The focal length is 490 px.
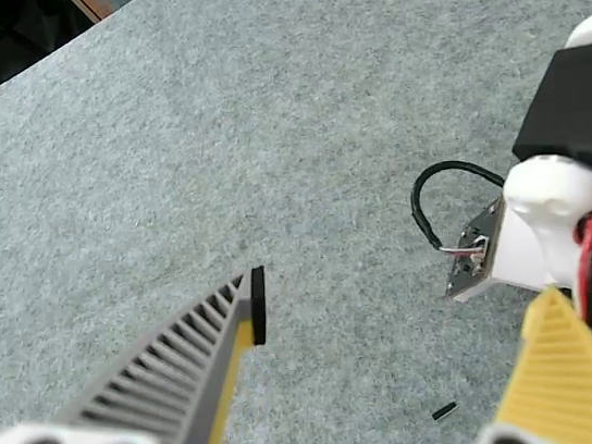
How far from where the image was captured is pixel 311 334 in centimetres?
29.1

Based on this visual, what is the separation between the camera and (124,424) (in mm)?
79

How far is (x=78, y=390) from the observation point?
335 mm

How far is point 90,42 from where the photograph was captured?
47.2cm

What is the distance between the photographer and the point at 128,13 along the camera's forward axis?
46.7cm

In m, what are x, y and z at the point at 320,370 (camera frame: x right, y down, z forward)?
(0.014, 0.084, 0.282)

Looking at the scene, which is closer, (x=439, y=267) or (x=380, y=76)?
(x=439, y=267)

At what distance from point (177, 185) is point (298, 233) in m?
0.109

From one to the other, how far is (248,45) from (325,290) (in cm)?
21.5

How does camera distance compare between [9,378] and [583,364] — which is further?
[9,378]

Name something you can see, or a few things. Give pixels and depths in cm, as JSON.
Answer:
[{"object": "small black scrap", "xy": [443, 412], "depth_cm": 25.3}]

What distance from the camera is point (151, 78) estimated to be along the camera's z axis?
422 mm

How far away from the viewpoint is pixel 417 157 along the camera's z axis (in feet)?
1.009

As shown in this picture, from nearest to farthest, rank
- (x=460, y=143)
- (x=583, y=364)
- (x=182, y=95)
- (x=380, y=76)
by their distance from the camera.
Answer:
(x=583, y=364)
(x=460, y=143)
(x=380, y=76)
(x=182, y=95)

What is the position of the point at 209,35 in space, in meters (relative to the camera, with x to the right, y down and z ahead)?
(-0.074, -0.160, 0.416)

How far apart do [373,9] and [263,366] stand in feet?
0.861

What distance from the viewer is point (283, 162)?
341 millimetres

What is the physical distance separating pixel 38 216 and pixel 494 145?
0.355 meters
